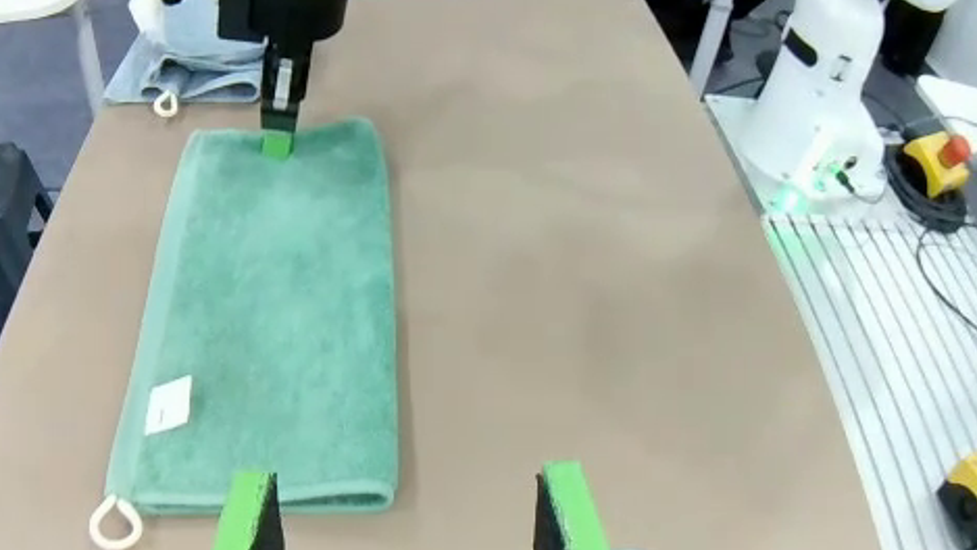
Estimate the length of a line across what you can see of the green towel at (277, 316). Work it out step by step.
Actual span ~ 17.3 cm
Endpoints: (144, 319), (392, 315)
Span in pixels = sqrt((392 - 144)**2 + (319 - 315)**2) = 248 px
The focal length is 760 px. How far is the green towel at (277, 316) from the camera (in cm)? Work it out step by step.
Depth = focal length * actual span / span in pixels = 760 * 17.3 / 248 = 53.0 cm
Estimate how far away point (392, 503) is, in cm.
42.8
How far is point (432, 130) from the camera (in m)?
0.66
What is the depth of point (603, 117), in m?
0.69
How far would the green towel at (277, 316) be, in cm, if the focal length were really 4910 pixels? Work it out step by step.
Depth = focal length * actual span / span in pixels = 4910 * 17.3 / 248 = 342.5 cm
